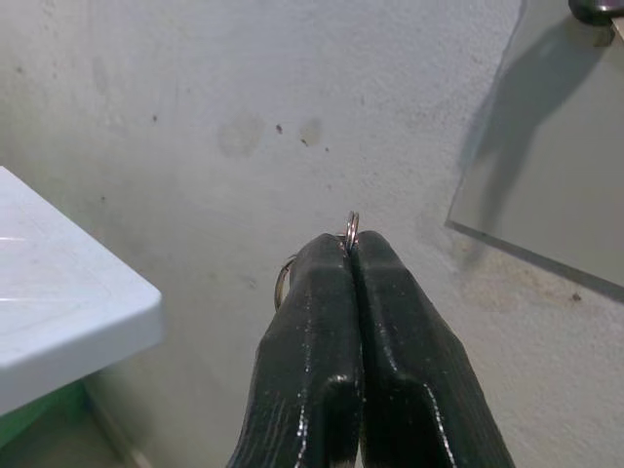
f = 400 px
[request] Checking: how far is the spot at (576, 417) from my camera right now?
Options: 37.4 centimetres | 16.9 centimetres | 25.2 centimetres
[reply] 25.2 centimetres
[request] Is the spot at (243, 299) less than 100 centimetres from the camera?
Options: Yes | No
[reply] Yes
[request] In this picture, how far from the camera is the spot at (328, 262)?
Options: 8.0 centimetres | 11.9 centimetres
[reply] 8.0 centimetres
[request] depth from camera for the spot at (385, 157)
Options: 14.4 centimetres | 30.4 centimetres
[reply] 30.4 centimetres
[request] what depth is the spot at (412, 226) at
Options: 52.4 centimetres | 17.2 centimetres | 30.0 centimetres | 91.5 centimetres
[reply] 30.0 centimetres
